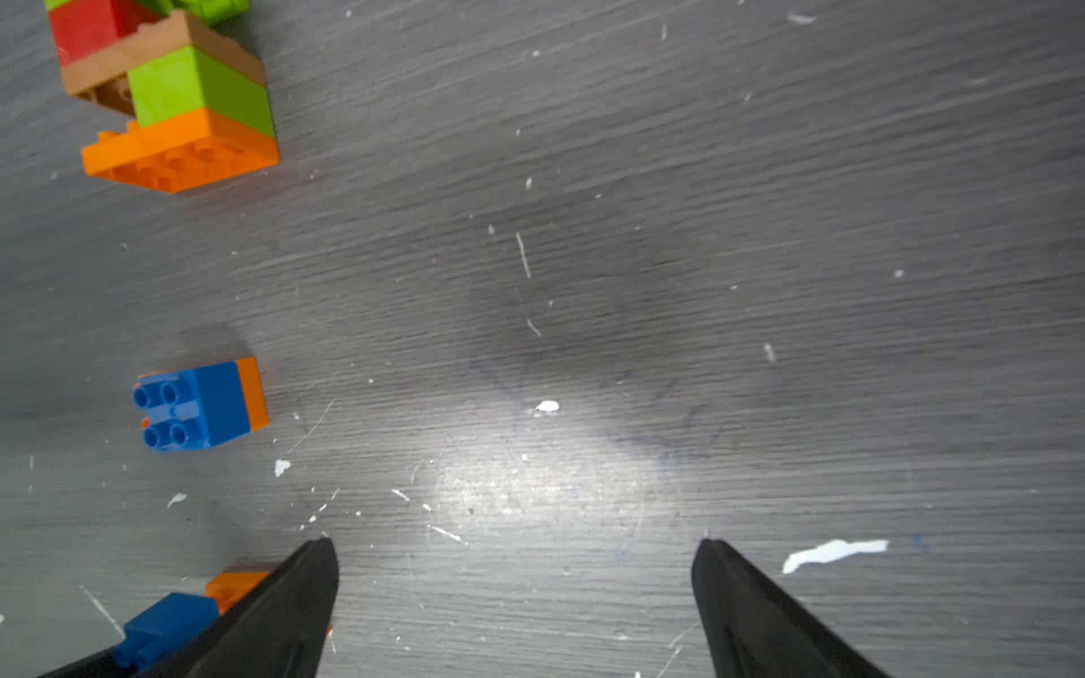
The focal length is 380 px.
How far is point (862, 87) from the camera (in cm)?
11.4
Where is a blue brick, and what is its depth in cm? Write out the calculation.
Position in the image: (194, 408)
Endpoints: (184, 370), (198, 448)
Size in pixels = sqrt((198 - 184)^2 + (448 - 370)^2) = 79 px
Actual size: about 3.1 cm
Depth = focal length * actual size / size in pixels = 380 * 3.1 / 79 = 14.9 cm
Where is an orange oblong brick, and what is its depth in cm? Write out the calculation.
Position in the image: (198, 149)
Endpoints: (85, 170), (266, 135)
Size in pixels = sqrt((266 - 85)^2 + (170 - 135)^2) = 184 px
Actual size: about 7.1 cm
Depth = focal length * actual size / size in pixels = 380 * 7.1 / 184 = 14.7 cm
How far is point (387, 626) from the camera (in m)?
0.185
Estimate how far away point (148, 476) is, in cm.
21.2
